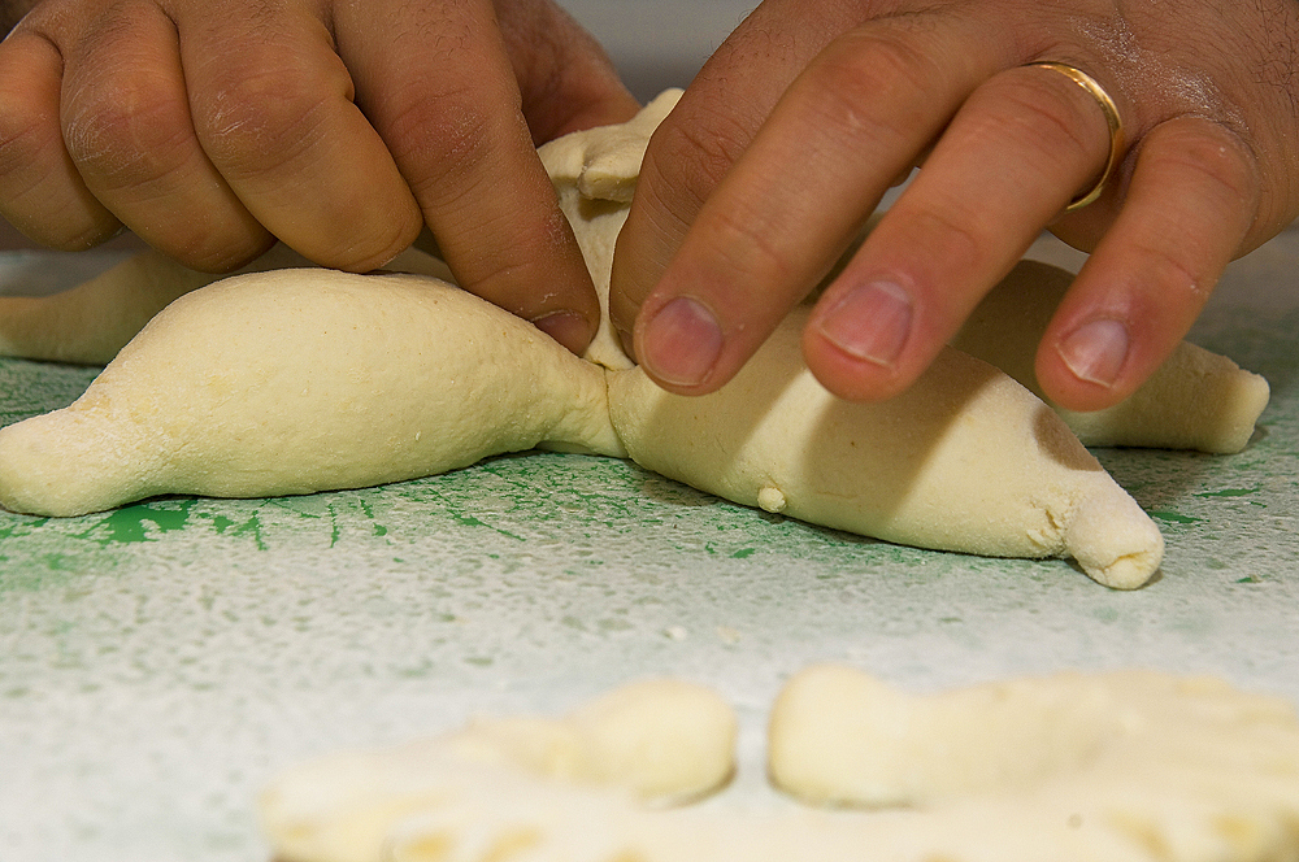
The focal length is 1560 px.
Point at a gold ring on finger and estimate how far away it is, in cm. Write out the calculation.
Pixel: (1109, 120)
Opposite edges: (1080, 69), (1104, 188)
Apparent size = √((1104 - 1080)² + (188 - 69)²) = 121 px
Real size ≈ 1.9 cm
Distance from the camera = focal length × real size / apparent size = 1560 × 1.9 / 121 = 24.5 cm
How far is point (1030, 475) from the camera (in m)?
0.24
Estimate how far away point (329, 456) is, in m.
0.26
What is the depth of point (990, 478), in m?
0.24
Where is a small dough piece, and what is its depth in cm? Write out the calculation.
Pixel: (894, 460)
Opposite edges: (609, 397), (1155, 526)
Apparent size = √((1155 - 609)² + (526 - 397)²) = 561 px
Real size ≈ 8.8 cm
Distance from the camera = focal length × real size / apparent size = 1560 × 8.8 / 561 = 24.5 cm
